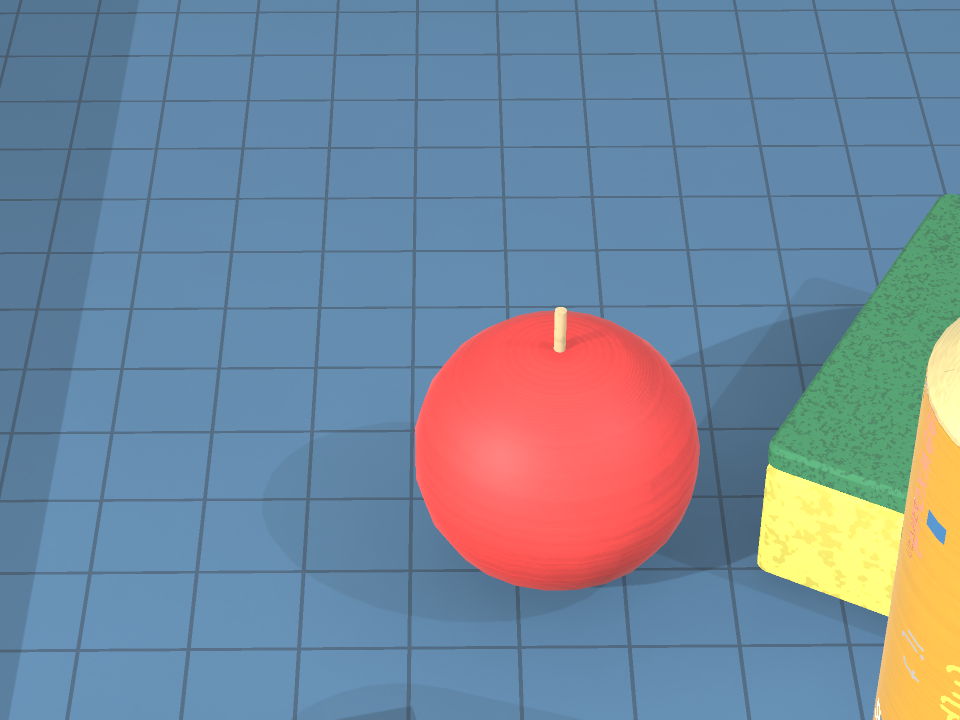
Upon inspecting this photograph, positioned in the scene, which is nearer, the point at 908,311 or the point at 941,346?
the point at 941,346

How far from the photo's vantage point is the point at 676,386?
20.46 inches

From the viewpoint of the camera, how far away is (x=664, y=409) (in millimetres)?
511

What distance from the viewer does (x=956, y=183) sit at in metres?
0.657

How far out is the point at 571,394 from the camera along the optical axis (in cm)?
50.4

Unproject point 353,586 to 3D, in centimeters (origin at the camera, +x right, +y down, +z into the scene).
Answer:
(-2.8, 5.0, 53.8)

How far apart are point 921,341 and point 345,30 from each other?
9.35 inches

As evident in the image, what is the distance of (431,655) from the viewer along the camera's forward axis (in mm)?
522

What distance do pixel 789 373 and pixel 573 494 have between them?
0.369 ft

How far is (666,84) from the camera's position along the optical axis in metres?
0.694

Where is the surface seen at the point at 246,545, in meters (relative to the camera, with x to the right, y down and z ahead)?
(-0.052, 0.041, 0.548)

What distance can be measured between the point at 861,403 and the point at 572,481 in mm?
71

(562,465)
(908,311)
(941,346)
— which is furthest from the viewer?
(908,311)

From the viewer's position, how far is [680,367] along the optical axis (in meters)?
0.597

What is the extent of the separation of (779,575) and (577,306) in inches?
4.20

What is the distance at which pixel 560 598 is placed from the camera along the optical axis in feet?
1.757

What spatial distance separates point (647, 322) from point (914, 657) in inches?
8.37

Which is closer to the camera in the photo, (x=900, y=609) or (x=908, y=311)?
(x=900, y=609)

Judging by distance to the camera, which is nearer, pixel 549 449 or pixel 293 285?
pixel 549 449

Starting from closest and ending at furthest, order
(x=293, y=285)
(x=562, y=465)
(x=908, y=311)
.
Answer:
(x=562, y=465)
(x=908, y=311)
(x=293, y=285)

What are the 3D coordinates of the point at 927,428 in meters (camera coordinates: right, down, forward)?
(0.071, 0.011, 0.387)

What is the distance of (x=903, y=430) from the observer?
522 mm

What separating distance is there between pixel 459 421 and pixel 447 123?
18.7 centimetres
